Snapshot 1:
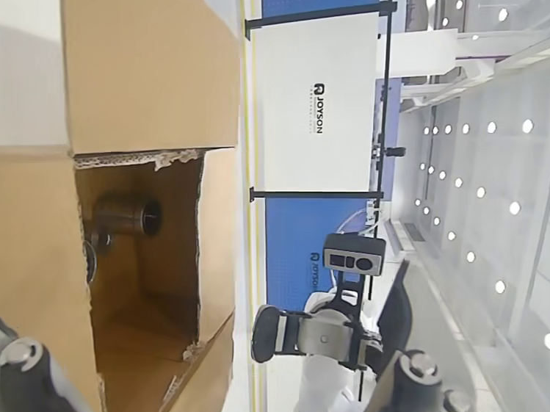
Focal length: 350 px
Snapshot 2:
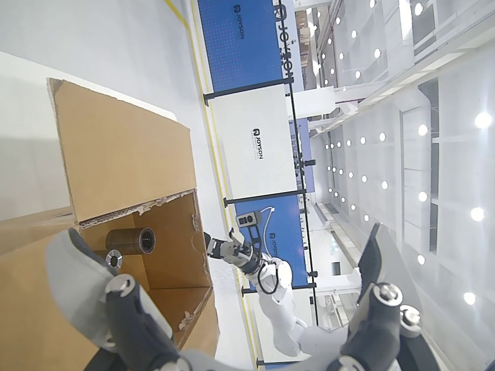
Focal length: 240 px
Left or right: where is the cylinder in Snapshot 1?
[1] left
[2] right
1
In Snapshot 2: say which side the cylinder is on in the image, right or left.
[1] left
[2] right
1
